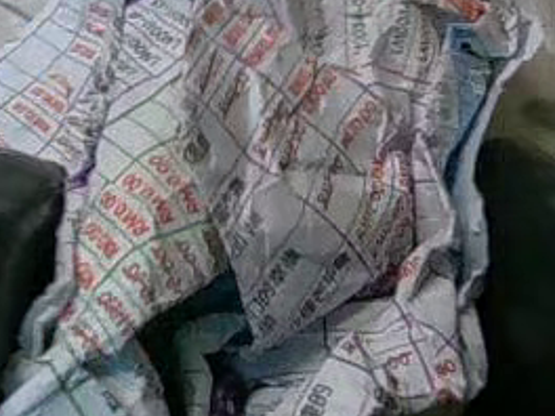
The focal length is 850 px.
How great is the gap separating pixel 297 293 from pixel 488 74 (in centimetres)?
4.0

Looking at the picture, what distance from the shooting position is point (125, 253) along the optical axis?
0.072 meters

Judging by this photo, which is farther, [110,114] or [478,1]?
[478,1]

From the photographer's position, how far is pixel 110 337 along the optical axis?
0.068m

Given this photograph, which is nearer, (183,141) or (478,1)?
(183,141)

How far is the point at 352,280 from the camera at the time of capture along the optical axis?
0.080 meters

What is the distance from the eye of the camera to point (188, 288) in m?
0.072

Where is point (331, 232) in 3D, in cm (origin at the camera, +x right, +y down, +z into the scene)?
(0.5, 0.2, 7.8)

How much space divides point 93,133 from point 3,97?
0.023 metres

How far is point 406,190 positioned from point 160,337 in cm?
2.7

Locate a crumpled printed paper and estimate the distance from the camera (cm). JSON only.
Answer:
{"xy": [268, 129], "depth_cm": 7.8}

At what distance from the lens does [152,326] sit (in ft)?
0.246

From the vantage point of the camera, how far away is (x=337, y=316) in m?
0.081

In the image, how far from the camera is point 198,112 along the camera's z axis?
7.6cm

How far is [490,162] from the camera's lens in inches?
3.81

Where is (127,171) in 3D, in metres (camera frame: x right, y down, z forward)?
(-0.013, -0.003, 0.076)
